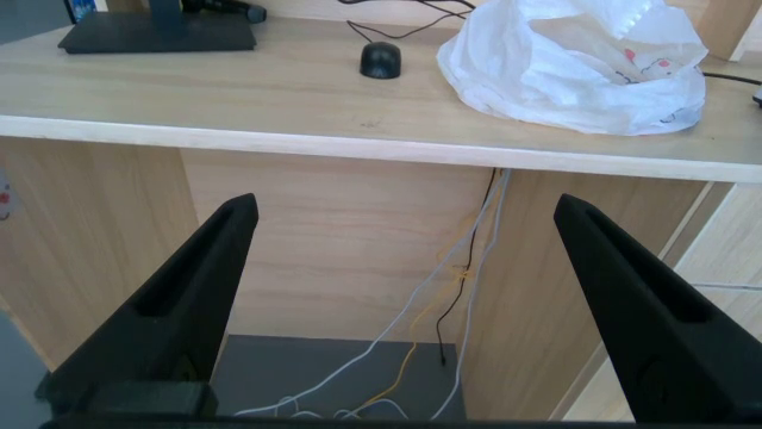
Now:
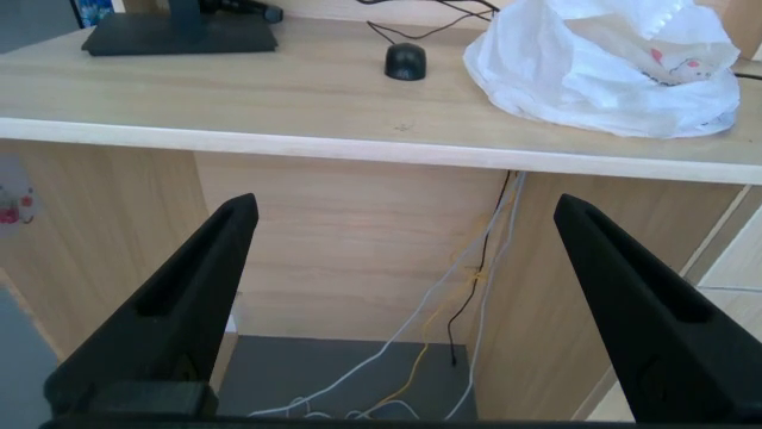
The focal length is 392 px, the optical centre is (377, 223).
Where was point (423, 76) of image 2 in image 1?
[397, 75]
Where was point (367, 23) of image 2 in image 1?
[347, 22]
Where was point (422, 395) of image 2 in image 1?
[410, 393]
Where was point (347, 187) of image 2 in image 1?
[333, 186]
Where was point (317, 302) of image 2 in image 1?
[306, 301]
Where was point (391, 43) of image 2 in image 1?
[368, 42]
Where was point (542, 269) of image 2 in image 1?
[525, 268]
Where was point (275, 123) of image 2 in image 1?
[243, 119]
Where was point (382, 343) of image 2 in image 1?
[369, 343]
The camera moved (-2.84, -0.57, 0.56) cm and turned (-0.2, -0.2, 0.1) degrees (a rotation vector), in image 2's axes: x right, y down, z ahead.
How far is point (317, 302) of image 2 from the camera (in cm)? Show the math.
Match in image 1: (306, 301)
Lens distortion: small
Without the rotation = (306, 301) rotated by (0.2, 0.2, -0.1) degrees = (308, 300)
Disparity in x = 308 − 317 = -9 px, too small to triangulate
Depth by eye ≈ 113.1 cm
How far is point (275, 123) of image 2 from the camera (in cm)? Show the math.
Match in image 1: (243, 119)
Lens distortion: small
Without the rotation = (243, 119) rotated by (0.2, 0.2, -0.1) degrees = (244, 118)
Disparity in x = 244 − 275 = -31 px
Pixels from centre = 244 − 377 = -133 px
Depth = (focal length × move right − pixels from centre × move ahead) / disparity = (392 × (-2.84) − (-133) × 0.56) / (-31) = (-1113.28 − (-74.48)) / (-31) = -1038.8 / (-31) = 33.5 cm
